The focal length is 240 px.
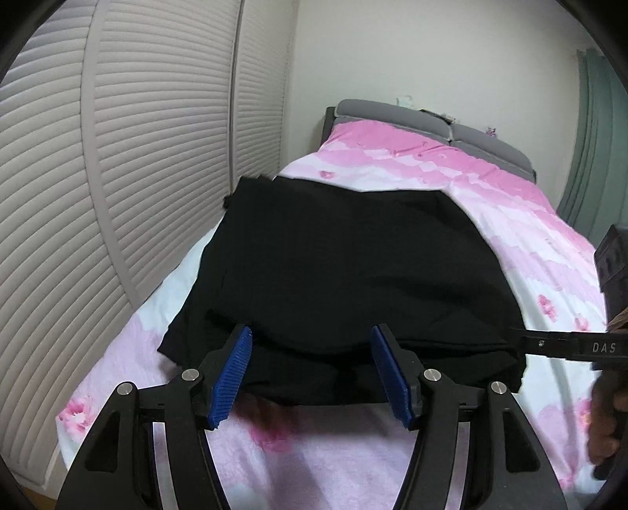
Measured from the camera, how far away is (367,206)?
23.9 centimetres

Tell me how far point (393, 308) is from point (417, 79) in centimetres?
219.0

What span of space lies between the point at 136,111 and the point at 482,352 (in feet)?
3.21

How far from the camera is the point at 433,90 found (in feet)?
4.68

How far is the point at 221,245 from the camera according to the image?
172 millimetres

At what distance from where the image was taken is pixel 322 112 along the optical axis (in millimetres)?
1782

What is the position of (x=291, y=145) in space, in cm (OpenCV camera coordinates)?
(-16.8, -110.1, 200.5)

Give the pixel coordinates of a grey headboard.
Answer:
(432,122)

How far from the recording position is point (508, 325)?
0.452ft

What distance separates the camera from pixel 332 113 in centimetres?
158.3

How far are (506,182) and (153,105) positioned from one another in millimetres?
1824

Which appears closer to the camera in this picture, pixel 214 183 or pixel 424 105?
pixel 214 183

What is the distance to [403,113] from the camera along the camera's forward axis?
1444 mm

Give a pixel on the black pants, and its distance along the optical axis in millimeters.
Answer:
(338, 275), 171 millimeters

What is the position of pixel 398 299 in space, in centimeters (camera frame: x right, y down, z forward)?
(6.1, 2.3, 15.9)

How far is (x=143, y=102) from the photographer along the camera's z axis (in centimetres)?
52.8

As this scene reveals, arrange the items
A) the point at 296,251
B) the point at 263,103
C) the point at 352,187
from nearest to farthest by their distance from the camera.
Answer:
1. the point at 296,251
2. the point at 352,187
3. the point at 263,103

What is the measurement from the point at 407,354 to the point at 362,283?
8.8 cm

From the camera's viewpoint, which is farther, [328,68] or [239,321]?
[328,68]

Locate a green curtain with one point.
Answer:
[589, 149]
